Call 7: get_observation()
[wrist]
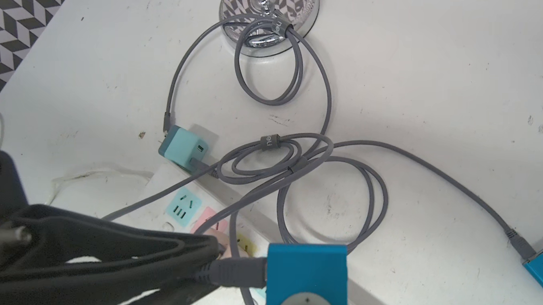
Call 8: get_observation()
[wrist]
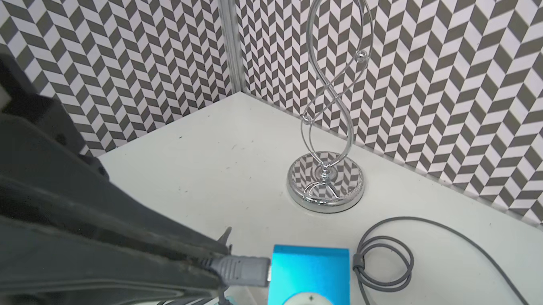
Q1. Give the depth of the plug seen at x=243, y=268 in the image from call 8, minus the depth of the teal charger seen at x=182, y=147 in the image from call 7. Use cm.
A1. -22.6 centimeters

